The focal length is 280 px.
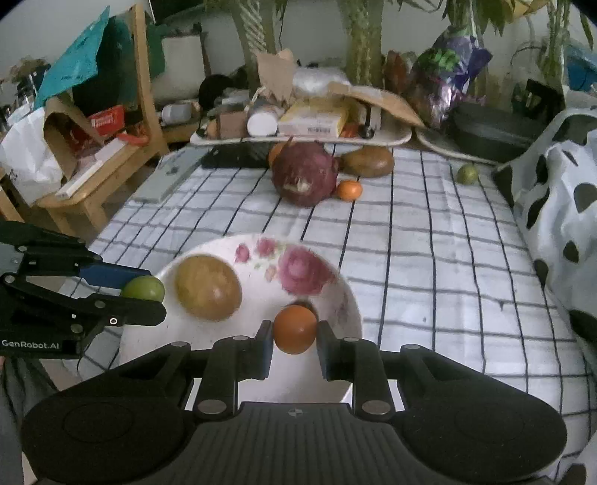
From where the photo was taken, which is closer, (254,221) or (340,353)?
(340,353)

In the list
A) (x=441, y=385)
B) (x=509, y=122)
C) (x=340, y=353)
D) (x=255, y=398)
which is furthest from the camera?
(x=509, y=122)

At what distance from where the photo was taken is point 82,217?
633mm

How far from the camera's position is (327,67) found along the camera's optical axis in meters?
0.53

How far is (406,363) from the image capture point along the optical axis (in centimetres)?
8.0

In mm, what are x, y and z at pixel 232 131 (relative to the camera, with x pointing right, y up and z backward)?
(-115, 232, -460)

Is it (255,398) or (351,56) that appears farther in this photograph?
(351,56)

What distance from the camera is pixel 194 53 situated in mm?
790

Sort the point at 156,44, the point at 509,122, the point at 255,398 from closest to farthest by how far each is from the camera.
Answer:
the point at 255,398
the point at 509,122
the point at 156,44

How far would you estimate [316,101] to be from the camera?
48.2 centimetres

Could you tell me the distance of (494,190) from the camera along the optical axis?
1.051ft

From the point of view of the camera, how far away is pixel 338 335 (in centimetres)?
20.7

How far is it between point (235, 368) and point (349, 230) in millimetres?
247

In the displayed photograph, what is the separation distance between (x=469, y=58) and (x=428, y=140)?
18.3 centimetres

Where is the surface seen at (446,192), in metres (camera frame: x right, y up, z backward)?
(0.200, 0.090, -0.325)

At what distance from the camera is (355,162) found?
0.35m

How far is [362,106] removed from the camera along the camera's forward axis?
442mm

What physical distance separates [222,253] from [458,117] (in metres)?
0.41

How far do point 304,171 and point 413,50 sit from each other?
0.87 m

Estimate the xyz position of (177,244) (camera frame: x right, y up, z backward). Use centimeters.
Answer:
(-14.5, 1.8, -32.2)

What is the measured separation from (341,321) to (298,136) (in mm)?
356

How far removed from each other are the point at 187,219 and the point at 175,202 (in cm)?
5.9
